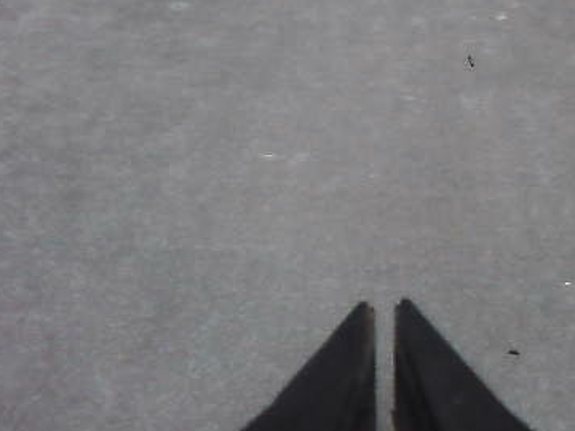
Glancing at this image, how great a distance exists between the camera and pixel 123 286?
307mm

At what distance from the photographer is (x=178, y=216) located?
0.340 metres

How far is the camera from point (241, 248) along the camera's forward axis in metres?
0.322

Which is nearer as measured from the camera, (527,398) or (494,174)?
(527,398)

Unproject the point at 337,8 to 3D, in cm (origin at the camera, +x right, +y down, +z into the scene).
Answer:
(3.7, -15.5, 53.2)

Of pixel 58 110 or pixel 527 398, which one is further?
pixel 58 110

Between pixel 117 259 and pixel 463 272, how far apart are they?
14.5 cm

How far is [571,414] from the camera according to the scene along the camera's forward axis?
0.247 meters

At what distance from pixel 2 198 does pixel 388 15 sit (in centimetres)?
29.8

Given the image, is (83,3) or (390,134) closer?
(390,134)

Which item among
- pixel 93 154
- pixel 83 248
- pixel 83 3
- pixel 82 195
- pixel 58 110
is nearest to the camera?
pixel 83 248

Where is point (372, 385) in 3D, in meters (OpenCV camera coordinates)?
(0.013, 0.025, 0.110)

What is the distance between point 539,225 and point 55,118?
0.263 meters

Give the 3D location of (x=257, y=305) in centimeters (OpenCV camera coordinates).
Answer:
(-1.1, 3.5, 29.4)

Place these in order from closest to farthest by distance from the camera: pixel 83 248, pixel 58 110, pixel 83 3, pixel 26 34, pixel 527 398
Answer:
pixel 527 398 → pixel 83 248 → pixel 58 110 → pixel 26 34 → pixel 83 3

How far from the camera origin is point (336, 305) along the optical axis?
292 mm

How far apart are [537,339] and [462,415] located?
20.5 cm

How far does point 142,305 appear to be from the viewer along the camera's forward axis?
0.297 meters

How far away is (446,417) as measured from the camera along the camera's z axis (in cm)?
8.4

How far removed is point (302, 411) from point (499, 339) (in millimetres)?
202

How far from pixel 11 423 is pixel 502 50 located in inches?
14.39

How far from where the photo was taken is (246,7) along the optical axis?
1.758 ft

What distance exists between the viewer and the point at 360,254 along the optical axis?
316 millimetres
